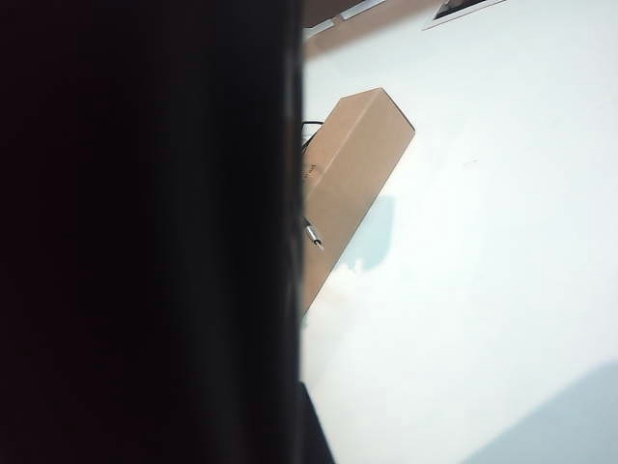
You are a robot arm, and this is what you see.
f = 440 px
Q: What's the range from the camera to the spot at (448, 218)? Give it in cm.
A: 36.3 cm
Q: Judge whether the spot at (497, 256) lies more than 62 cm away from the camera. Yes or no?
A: no
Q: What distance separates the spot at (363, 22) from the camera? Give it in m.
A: 0.824 m
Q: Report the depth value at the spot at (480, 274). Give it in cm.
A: 30.9 cm
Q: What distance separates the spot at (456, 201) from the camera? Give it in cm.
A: 36.9 cm
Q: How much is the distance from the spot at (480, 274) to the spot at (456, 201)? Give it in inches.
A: 3.2 in
